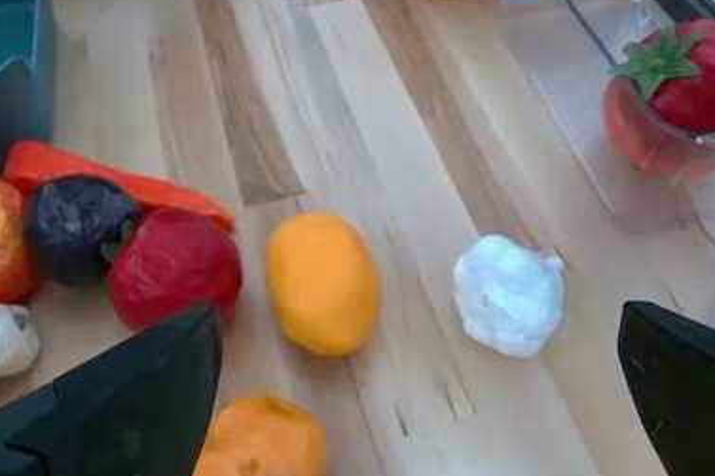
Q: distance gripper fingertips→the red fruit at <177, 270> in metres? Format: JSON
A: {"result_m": 0.211}
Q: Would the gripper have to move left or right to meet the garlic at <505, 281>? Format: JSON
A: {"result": "right"}
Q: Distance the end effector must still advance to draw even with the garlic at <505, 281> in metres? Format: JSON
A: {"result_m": 0.177}
